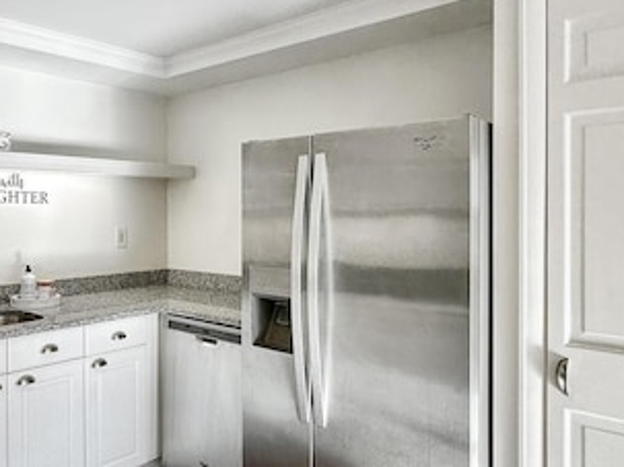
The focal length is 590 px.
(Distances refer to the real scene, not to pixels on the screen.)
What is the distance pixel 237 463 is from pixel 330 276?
3.59 feet

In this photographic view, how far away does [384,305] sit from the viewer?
2.09m

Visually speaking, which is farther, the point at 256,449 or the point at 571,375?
the point at 256,449

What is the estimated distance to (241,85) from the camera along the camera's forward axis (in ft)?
11.4

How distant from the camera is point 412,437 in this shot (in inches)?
81.1

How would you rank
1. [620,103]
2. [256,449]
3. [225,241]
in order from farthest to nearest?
1. [225,241]
2. [256,449]
3. [620,103]

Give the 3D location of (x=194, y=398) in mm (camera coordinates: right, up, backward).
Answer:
(-587, -806, -2826)

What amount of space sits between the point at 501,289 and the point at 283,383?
0.87m

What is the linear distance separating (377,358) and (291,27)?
5.21ft

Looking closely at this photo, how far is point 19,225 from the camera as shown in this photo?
2.92m

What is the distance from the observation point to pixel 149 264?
3.70m

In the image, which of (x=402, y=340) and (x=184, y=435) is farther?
(x=184, y=435)

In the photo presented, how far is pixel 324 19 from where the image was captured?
8.91 ft

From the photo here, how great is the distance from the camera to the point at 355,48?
300 cm

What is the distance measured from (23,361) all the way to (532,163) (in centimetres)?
203

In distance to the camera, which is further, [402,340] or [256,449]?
[256,449]

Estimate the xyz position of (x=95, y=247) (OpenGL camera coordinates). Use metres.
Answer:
(-1.30, -0.09, -3.35)

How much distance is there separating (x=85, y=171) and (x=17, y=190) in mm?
384

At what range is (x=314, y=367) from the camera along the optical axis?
2.21 metres

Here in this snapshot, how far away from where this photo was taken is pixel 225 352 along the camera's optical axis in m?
2.70

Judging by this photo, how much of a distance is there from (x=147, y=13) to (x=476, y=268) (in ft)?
5.63

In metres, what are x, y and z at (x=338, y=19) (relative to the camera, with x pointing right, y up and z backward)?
(0.09, 0.94, -2.68)

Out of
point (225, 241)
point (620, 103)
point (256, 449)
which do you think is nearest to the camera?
point (620, 103)
